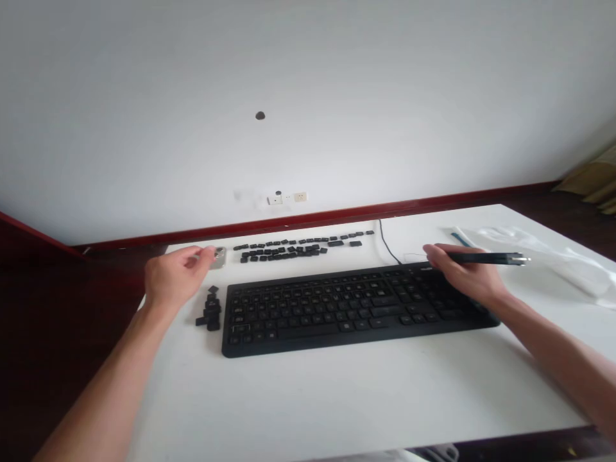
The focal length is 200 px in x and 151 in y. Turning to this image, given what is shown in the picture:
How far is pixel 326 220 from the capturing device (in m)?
1.482

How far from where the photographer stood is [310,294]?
366 millimetres

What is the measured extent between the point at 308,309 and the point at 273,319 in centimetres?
6.0

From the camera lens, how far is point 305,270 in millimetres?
409

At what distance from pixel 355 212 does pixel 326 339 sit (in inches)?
48.91

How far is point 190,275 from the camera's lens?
25.9cm

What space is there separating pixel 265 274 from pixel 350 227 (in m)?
0.263

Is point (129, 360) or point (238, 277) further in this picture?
point (238, 277)

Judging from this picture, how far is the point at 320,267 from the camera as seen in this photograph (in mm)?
417

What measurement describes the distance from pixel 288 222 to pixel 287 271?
1014 millimetres

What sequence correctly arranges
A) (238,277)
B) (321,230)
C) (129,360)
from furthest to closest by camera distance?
(321,230), (238,277), (129,360)

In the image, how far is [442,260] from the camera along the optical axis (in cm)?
32.7

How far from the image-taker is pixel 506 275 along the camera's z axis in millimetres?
411

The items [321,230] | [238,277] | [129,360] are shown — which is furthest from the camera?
[321,230]

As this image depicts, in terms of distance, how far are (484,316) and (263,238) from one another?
440 millimetres

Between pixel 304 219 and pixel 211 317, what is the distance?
1155mm

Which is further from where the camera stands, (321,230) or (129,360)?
(321,230)

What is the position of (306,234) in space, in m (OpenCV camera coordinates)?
(-0.007, 0.013, 0.502)

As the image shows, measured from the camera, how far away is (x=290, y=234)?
1.658ft

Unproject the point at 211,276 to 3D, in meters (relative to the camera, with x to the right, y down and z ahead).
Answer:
(-0.208, 0.131, 0.407)

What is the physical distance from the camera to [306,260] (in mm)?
437

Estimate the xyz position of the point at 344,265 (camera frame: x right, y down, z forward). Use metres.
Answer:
(0.074, 0.093, 0.422)
